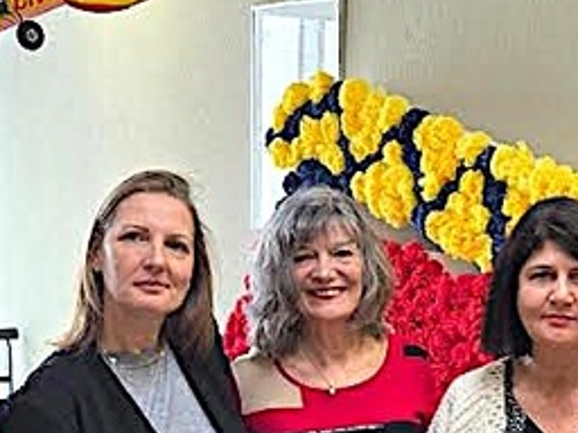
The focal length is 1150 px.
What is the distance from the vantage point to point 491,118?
279 cm

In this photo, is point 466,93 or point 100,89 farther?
point 100,89

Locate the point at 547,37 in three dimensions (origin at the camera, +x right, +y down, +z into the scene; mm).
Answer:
(592, -409, 2643)

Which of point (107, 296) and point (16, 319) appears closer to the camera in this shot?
point (107, 296)

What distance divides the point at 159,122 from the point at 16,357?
142 centimetres

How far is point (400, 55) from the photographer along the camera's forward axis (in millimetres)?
3039

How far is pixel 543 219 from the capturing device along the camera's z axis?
5.63ft

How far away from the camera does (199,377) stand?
1.80m

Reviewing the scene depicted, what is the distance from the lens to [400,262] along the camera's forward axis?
2.86 m

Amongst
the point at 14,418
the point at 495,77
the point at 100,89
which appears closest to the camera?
the point at 14,418

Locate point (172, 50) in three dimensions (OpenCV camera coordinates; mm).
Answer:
(-380, -545, 3932)

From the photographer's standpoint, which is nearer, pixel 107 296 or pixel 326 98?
pixel 107 296

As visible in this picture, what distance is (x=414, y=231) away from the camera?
117 inches

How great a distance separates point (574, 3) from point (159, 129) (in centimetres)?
180

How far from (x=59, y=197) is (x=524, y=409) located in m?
3.13

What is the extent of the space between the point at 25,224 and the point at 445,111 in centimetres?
236

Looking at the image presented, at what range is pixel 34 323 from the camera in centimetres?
479

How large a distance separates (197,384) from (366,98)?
1419 mm

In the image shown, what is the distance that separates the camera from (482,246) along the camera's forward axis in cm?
263

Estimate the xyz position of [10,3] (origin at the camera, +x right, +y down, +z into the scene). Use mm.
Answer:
(-658, -502, 2862)

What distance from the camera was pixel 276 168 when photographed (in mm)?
3440

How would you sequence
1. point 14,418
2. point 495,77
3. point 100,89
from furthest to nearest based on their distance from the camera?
point 100,89, point 495,77, point 14,418

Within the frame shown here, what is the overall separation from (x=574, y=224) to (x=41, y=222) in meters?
3.28
